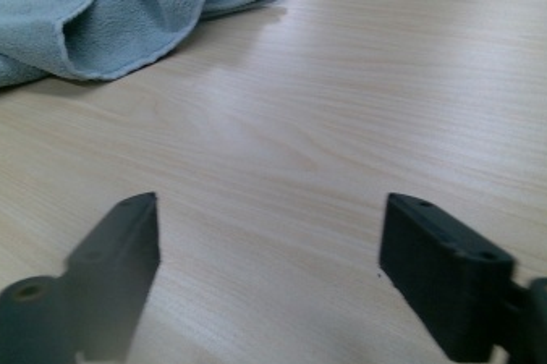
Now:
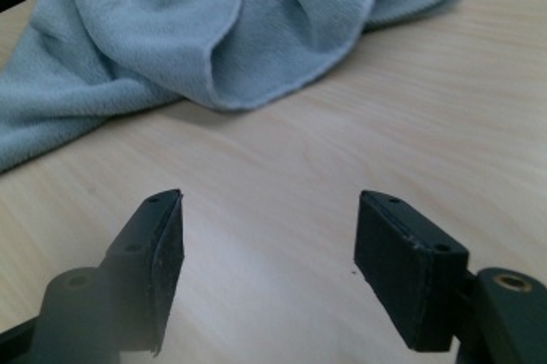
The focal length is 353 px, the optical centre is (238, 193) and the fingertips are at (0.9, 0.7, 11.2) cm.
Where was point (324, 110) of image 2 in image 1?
[175, 76]
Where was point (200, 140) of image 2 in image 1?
[61, 107]
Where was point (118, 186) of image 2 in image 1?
out of view
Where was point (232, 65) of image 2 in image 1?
[91, 44]
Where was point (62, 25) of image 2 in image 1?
out of view
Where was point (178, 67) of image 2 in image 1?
[32, 40]
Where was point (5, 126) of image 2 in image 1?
out of view
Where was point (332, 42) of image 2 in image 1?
[180, 22]
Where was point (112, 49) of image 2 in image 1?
out of view
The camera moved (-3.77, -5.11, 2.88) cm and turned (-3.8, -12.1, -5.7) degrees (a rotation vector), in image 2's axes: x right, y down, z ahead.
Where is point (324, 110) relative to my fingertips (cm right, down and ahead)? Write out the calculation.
In image 1: (175, 76)
Lens distortion: small
With the camera's turn undone = (175, 76) rotated by (3.8, 12.1, 5.7) degrees = (263, 49)
Disparity in x = 263 − 324 = -61 px
Pixels from centre = 263 − 238 = 25 px
Depth = (focal length × move right − pixels from centre × move ahead) / disparity = (353 × (-3.77) − 25 × 2.88) / (-61) = (-1330.81 − 72) / (-61) = -1402.81 / (-61) = 23.0 cm
Right of the camera = (x − centre x) × depth / focal length = (324 − 238) × 23.0 / 353 = 5.6 cm
Down from the camera = (y − centre y) × depth / focal length = (110 − 193) × 23.0 / 353 = -5.4 cm
Offset = (right, down, depth) − fingertips = (5.6, -5.4, 23.0) − (0.9, 0.7, 11.2) = (4.7, -6.1, 11.8) cm
Would closing now pinch that exact spot? no
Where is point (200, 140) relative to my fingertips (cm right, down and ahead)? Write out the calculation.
In image 1: (61, 107)
Lens distortion: small
With the camera's turn undone = (61, 107) rotated by (3.8, 12.1, 5.7) degrees = (154, 76)
Disparity in y = 76 − 140 = -64 px
Pixels from centre = 76 − 193 = -117 px
Depth = (focal length × move down − pixels from centre × move ahead) / disparity = (353 × (-5.11) − (-117) × 2.88) / (-64) = (-1803.83 − (-336.96)) / (-64) = -1466.87 / (-64) = 22.9 cm
Right of the camera = (x − centre x) × depth / focal length = (200 − 238) × 22.9 / 353 = -2.5 cm
Down from the camera = (y − centre y) × depth / focal length = (140 − 193) × 22.9 / 353 = -3.4 cm
Offset = (right, down, depth) − fingertips = (-2.5, -3.4, 22.9) − (0.9, 0.7, 11.2) = (-3.4, -4.1, 11.7) cm
Would closing now pinch that exact spot? no
